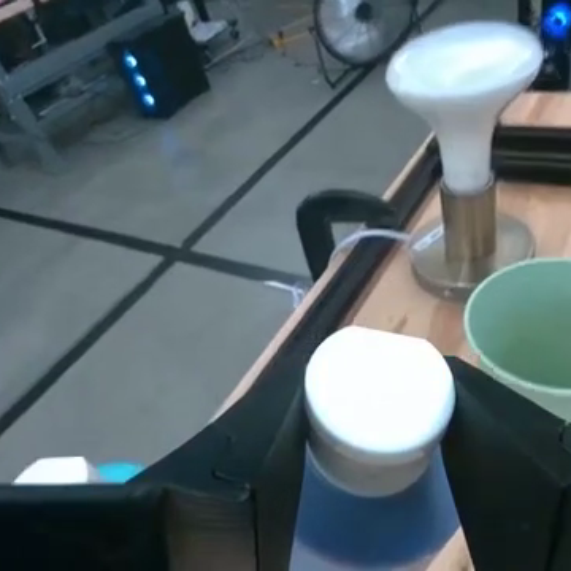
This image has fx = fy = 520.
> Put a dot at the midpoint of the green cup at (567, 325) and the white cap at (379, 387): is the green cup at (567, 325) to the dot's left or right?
right
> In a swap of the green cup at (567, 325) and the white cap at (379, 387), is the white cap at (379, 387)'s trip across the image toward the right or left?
right
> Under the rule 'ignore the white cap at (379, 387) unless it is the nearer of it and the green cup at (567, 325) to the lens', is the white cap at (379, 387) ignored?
no
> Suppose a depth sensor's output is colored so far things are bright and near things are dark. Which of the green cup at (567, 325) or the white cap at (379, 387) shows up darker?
the white cap
